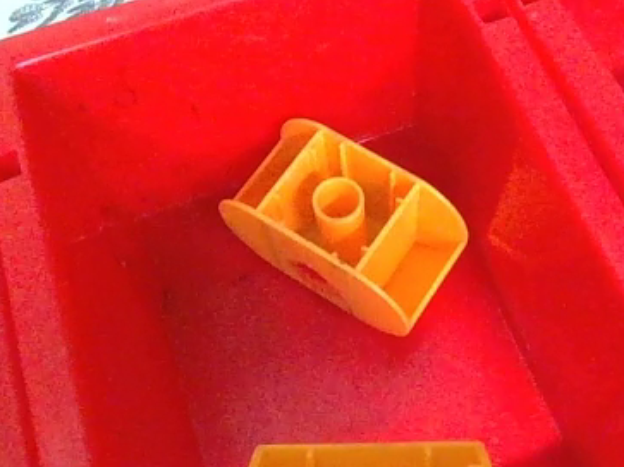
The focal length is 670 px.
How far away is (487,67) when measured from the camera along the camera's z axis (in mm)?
151

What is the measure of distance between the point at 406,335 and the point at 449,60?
0.08 metres

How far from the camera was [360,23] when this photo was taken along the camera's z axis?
17.7cm

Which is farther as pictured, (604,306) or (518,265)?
(518,265)

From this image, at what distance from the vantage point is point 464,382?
0.624 ft

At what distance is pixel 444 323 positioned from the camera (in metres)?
0.20

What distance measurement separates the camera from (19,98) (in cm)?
15.6

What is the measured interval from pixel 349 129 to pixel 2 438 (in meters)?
0.14

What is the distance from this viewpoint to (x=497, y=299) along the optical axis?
0.648ft

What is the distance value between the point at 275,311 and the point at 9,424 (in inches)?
3.68

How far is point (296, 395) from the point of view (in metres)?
0.19

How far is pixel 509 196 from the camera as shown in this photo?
0.16 meters

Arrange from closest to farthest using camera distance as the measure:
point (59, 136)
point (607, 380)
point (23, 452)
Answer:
point (23, 452)
point (607, 380)
point (59, 136)

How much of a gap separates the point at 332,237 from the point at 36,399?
3.18 inches

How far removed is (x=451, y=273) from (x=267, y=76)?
0.262 feet

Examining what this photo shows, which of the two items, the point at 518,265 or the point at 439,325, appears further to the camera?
the point at 439,325

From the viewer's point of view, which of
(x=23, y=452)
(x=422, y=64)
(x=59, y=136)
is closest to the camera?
(x=23, y=452)

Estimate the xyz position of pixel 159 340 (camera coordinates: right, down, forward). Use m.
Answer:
(-0.043, 0.031, 0.191)

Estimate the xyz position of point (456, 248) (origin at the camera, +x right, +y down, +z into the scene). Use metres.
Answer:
(0.040, 0.004, 0.182)

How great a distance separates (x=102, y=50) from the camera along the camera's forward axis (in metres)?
0.16

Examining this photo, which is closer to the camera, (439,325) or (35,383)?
(35,383)

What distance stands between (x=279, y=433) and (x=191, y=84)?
0.10 m

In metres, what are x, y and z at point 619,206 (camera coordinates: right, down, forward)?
(0.061, -0.005, 0.128)
